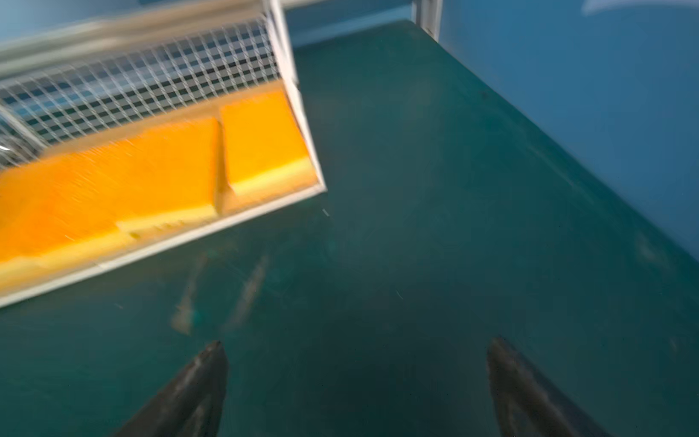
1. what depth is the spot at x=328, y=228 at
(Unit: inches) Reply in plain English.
The depth of the spot at x=328, y=228 is 9.4 in.
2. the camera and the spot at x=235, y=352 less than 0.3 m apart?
yes
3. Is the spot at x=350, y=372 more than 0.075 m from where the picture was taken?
yes
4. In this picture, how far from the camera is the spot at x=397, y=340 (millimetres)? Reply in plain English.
The estimated depth of the spot at x=397, y=340 from the camera is 187 mm.
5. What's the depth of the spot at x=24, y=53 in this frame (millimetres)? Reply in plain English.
In this image, the depth of the spot at x=24, y=53 is roughly 330 mm.
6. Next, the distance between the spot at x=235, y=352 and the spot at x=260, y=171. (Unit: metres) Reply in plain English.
As the crow flies, the spot at x=235, y=352 to the spot at x=260, y=171 is 0.125 m.
